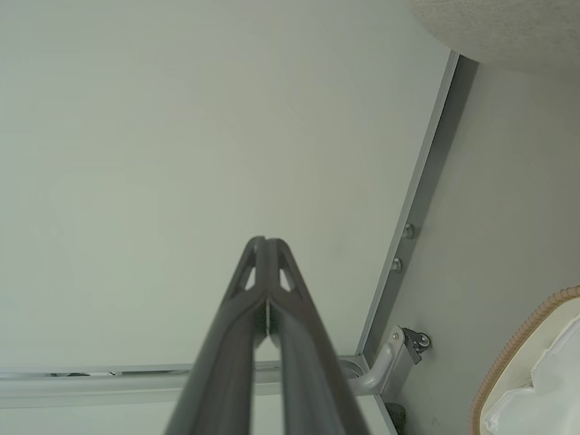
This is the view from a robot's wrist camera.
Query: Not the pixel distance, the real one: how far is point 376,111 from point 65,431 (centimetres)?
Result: About 90.2 cm apart.
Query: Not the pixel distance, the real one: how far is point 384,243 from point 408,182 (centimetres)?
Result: About 15.3 cm apart.
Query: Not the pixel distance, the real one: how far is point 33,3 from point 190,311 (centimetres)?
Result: About 65.9 cm apart.
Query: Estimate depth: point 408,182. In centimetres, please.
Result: It's about 73.1 cm away.
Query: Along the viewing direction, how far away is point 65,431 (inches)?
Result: I'd estimate 25.0 in.
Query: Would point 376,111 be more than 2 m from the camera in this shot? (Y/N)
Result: N
